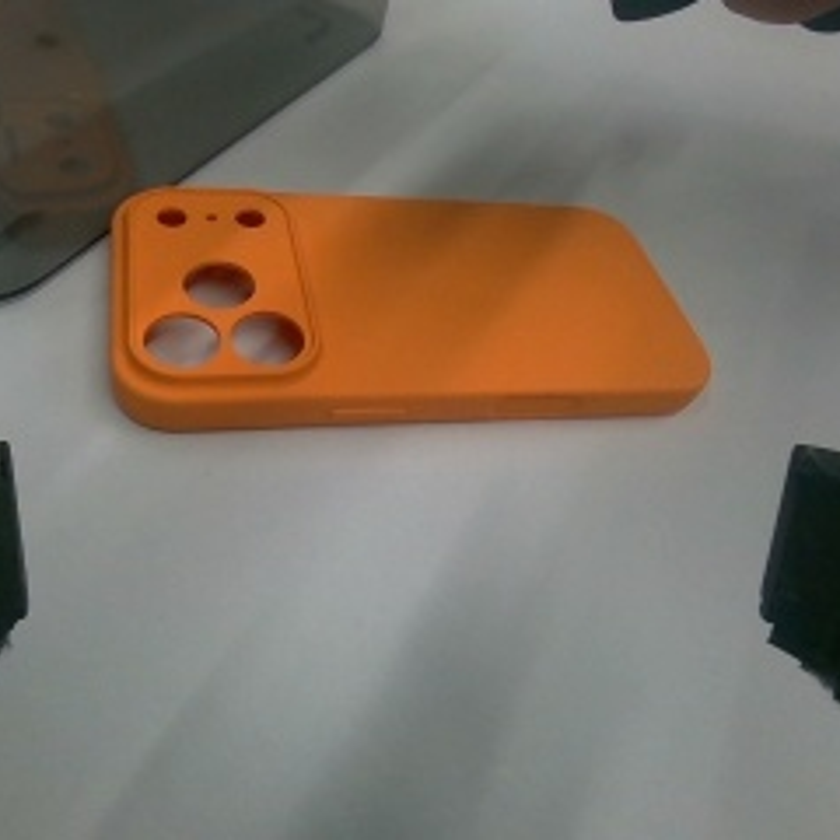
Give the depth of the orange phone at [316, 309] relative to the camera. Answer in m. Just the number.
0.185
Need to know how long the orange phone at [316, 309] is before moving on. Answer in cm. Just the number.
15.2
